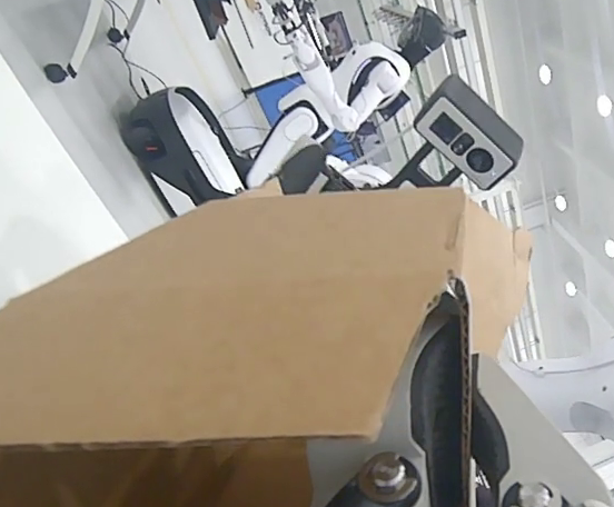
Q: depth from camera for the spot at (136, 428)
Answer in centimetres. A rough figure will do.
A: Approx. 8 centimetres.
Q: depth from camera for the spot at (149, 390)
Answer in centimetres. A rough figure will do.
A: Approx. 9 centimetres.
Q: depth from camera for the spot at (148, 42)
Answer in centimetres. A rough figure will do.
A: Approx. 358 centimetres.
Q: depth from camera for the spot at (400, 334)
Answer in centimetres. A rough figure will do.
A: Approx. 9 centimetres.
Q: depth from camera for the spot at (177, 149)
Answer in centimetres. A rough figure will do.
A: Approx. 253 centimetres.
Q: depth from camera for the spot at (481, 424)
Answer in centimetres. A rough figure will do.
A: Approx. 10 centimetres.
